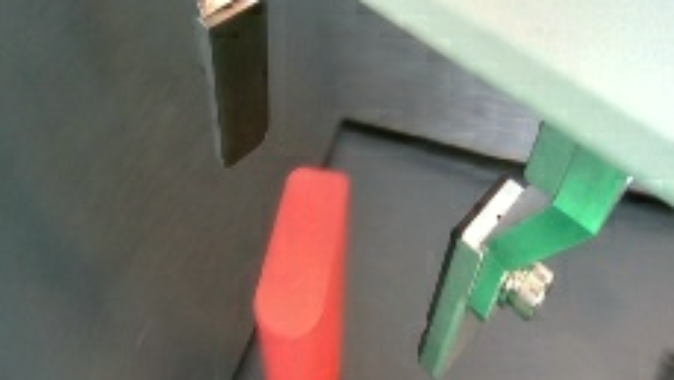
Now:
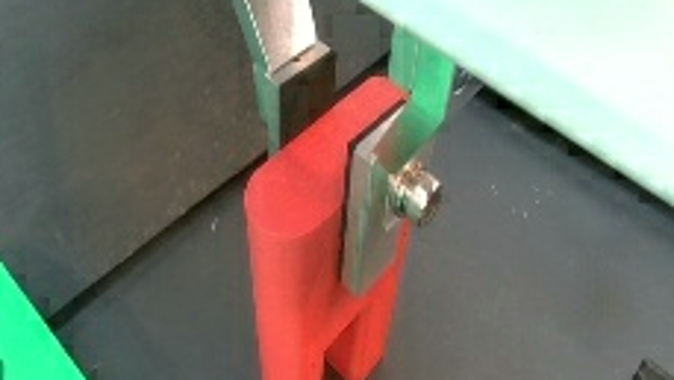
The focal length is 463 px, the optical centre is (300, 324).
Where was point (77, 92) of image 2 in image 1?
[105, 340]
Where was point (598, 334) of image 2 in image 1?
[601, 326]
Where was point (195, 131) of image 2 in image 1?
[214, 308]
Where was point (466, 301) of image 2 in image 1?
[498, 350]
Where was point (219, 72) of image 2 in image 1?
[217, 238]
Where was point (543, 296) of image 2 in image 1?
[550, 313]
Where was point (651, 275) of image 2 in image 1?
[614, 254]
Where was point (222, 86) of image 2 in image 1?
[223, 251]
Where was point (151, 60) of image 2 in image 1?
[159, 264]
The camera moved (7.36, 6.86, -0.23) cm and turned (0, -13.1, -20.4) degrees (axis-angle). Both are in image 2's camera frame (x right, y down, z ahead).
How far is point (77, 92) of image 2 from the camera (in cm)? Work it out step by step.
In image 1: (105, 340)
Lens distortion: small, but non-square pixels can throw off triangulation
Estimated depth: about 22.6 cm
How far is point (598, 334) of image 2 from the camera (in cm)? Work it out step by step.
In image 1: (601, 326)
Lens distortion: small
With the camera's turn undone = (601, 326) rotated by (0, 13.1, 20.4) degrees = (754, 474)
Parallax in x = 754 - 598 = 156 px
Pixels from centre = 754 - 300 = 454 px
Depth = (focal length * move right - pixels from centre * move ahead) / parallax = (463 * 7.36 - 454 * (-0.23)) / 156 = (3407.68 - (-104.42)) / 156 = 3512.1 / 156 = 22.5 cm
